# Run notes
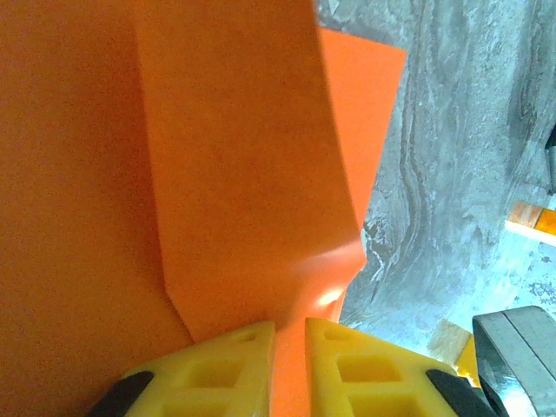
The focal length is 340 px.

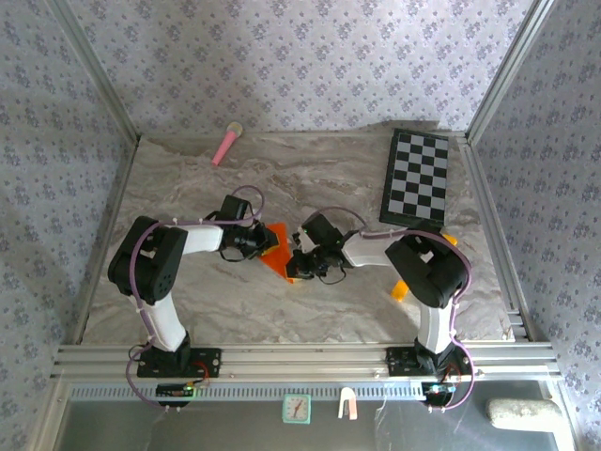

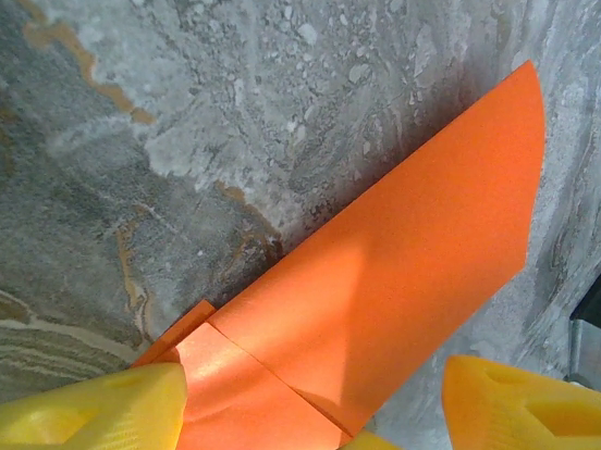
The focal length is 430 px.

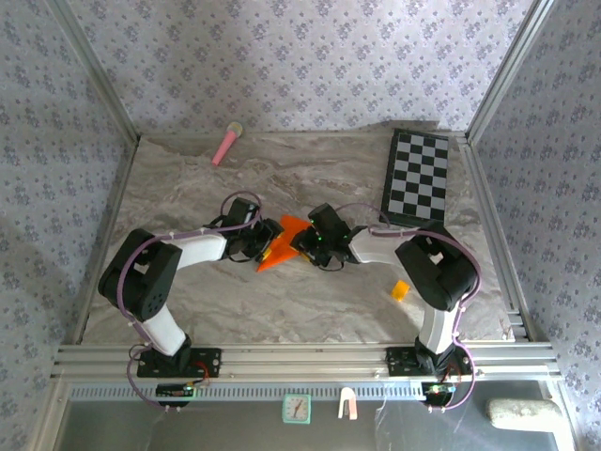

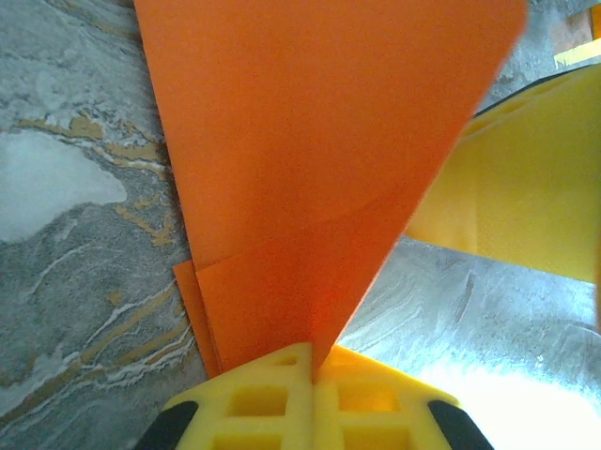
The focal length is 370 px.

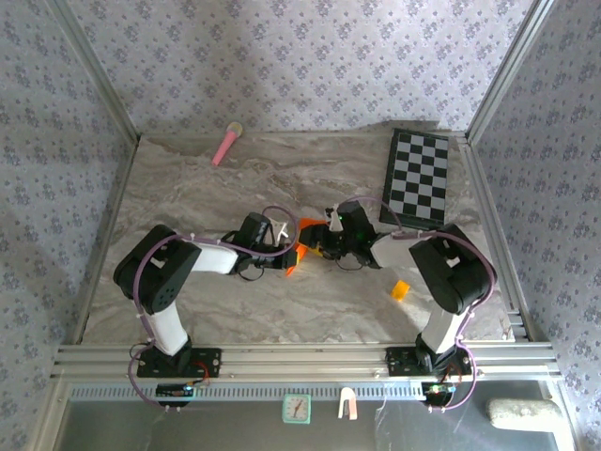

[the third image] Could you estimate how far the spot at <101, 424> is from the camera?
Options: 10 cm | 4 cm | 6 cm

6 cm

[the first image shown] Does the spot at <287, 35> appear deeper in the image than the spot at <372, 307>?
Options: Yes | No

No

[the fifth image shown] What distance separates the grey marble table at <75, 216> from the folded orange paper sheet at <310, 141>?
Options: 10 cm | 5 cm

5 cm

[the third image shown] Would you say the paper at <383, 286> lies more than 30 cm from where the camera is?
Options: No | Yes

No

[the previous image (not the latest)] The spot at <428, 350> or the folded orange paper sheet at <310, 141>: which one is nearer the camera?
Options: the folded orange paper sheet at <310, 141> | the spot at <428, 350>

the folded orange paper sheet at <310, 141>

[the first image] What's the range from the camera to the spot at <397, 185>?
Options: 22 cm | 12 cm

12 cm

